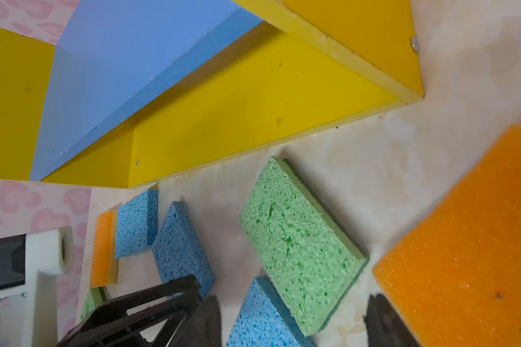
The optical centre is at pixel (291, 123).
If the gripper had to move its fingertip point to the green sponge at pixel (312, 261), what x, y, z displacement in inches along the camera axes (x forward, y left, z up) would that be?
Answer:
(5.4, -0.6, -1.5)
